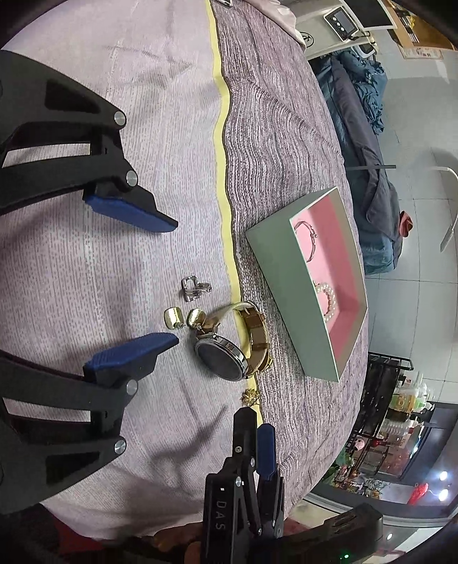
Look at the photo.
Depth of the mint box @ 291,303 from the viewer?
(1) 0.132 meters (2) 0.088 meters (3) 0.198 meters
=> (3) 0.198 meters
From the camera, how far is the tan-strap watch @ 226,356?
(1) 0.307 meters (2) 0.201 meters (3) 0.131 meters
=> (3) 0.131 meters
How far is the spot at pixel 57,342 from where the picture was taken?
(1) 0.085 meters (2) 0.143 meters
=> (1) 0.085 meters
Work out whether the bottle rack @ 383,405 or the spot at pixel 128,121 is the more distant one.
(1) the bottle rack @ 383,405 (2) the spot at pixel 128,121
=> (1) the bottle rack @ 383,405
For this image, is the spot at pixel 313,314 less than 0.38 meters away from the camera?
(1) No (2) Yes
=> (2) Yes
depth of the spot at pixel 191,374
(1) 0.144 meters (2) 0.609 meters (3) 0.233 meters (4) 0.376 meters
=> (1) 0.144 meters
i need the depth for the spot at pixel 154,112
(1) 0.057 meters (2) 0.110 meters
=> (2) 0.110 meters
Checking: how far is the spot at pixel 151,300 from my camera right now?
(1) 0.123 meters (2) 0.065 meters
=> (1) 0.123 meters
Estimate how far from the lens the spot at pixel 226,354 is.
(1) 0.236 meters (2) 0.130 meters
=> (2) 0.130 meters
